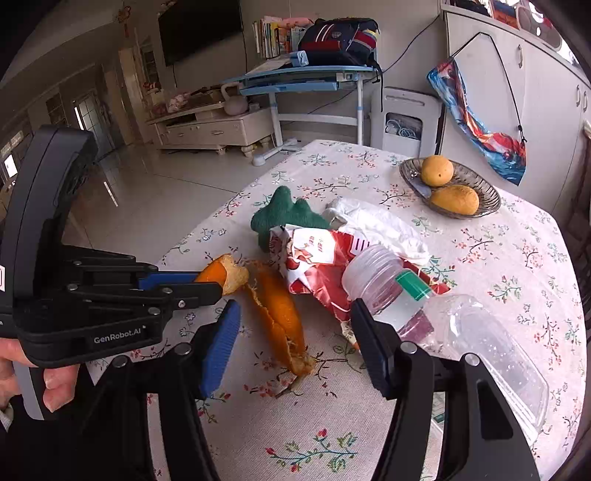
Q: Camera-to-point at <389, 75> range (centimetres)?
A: 94.9 cm.
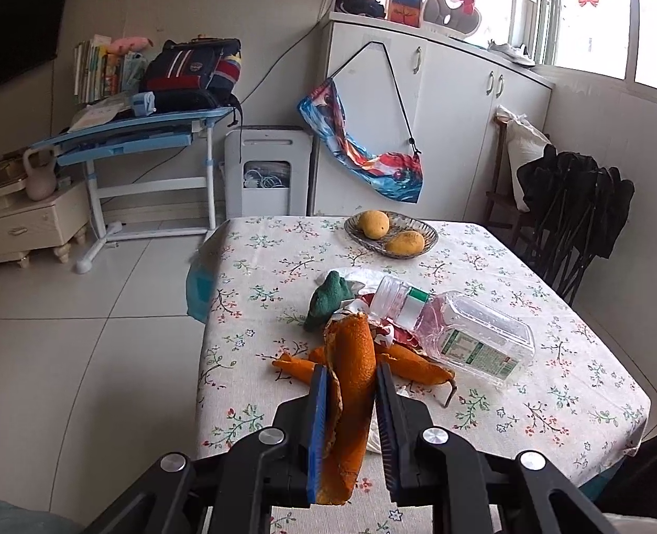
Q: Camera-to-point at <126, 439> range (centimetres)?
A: 56.5 cm.
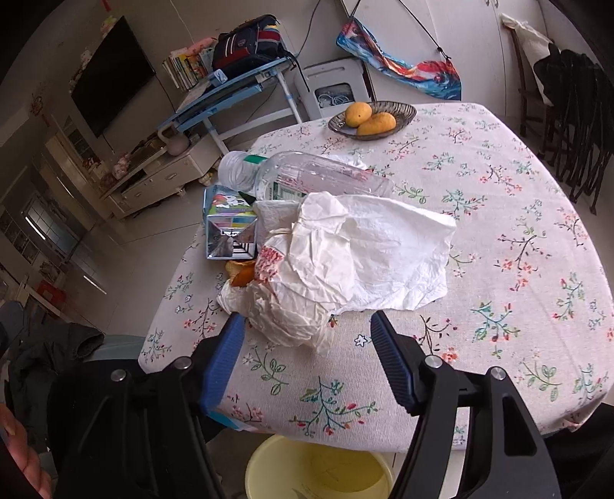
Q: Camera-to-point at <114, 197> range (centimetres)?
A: 183.4 cm.
